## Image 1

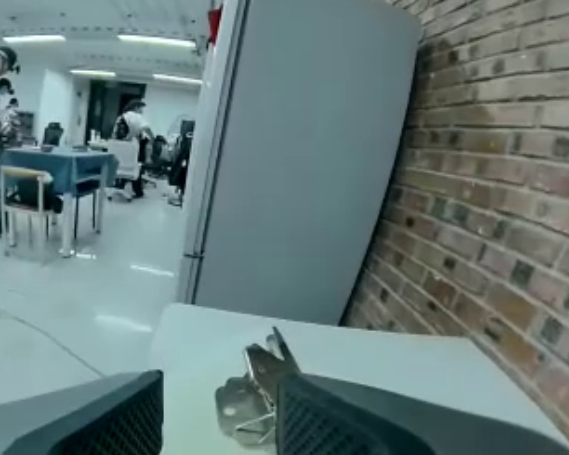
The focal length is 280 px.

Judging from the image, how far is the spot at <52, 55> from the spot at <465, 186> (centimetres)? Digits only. 466.1
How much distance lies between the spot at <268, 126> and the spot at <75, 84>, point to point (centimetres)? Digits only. 391.9
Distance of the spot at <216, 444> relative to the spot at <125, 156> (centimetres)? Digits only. 365.8
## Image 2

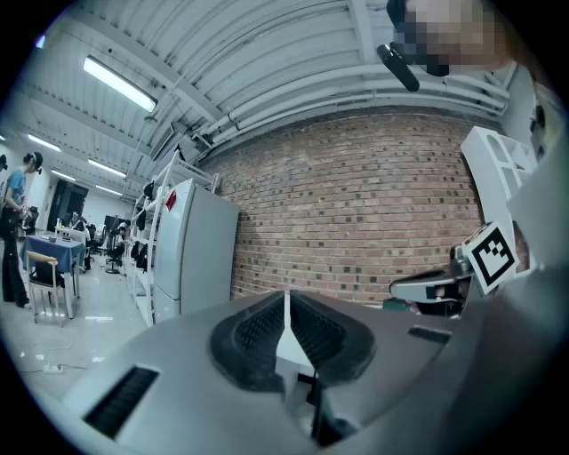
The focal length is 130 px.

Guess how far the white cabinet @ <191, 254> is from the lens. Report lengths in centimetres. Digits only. 82.7
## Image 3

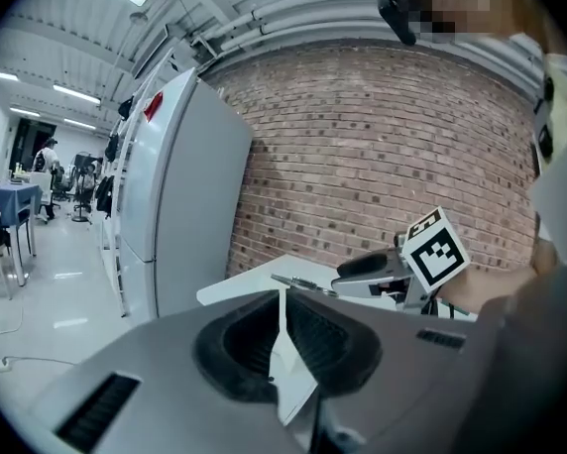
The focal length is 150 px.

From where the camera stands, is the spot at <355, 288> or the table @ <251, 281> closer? spot at <355, 288>
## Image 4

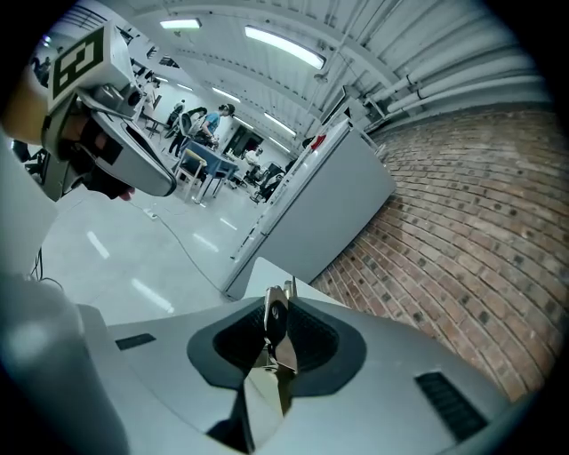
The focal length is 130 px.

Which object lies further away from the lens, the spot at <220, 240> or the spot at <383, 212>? spot at <220, 240>
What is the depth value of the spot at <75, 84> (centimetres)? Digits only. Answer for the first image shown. 289.1
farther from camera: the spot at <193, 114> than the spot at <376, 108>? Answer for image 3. No
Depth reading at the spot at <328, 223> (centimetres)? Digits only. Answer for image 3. 78.8
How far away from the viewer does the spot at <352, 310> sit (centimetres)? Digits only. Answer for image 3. 7.2
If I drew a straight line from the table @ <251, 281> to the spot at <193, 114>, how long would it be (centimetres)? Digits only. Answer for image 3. 71.2
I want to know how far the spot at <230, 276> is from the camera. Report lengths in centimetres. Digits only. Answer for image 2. 115.7
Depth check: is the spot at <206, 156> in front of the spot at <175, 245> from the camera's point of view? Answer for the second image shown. No
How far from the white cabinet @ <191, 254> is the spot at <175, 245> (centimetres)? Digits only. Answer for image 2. 12.4
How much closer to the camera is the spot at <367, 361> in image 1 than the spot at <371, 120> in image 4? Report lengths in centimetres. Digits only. 92.0
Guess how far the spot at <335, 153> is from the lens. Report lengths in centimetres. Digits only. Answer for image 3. 75.8
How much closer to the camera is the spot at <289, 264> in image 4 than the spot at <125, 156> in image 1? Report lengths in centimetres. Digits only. 219.4
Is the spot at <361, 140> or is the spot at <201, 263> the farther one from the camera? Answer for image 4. spot at <201, 263>
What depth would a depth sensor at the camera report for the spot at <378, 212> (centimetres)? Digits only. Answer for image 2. 82.4
